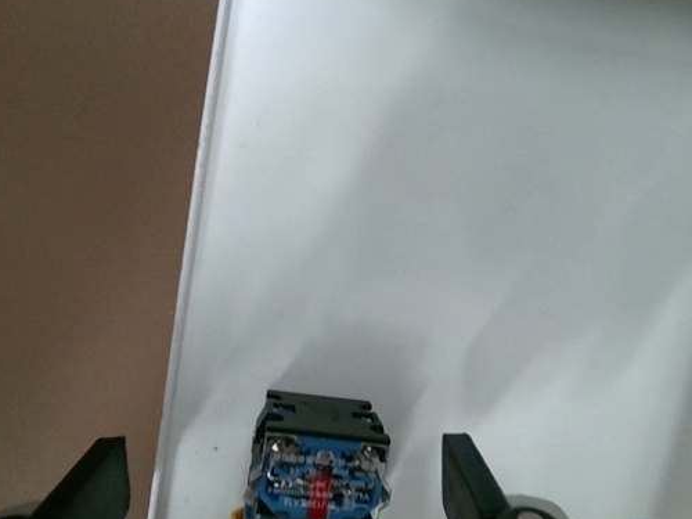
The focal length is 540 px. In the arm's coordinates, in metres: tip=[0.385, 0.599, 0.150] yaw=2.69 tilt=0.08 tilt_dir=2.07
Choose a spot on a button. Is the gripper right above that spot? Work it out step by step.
Button: pixel (317, 492)
Where the gripper would land: (285, 444)
Gap right in the image ≈ 0.009 m
Gap up in the image ≈ 0.001 m
Image right, in the arm's axes = (cos(yaw), sin(yaw)) = (cos(2.69), sin(2.69)) = (-0.900, 0.436)
Image up, in the arm's axes = (-sin(yaw), cos(yaw)) = (-0.436, -0.900)
Move = gap right · image right + gap up · image up = 0.009 · (-0.900, 0.436) + 0.001 · (-0.436, -0.900) = (-0.009, 0.003) m
Goal = tip + move = (0.385, 0.599) + (-0.009, 0.003) = (0.376, 0.602) m
Length of the move = √((-0.009)² + 0.003²) = 0.009 m
Lined up (within 0.02 m)? 0.009 < 0.02, so yes
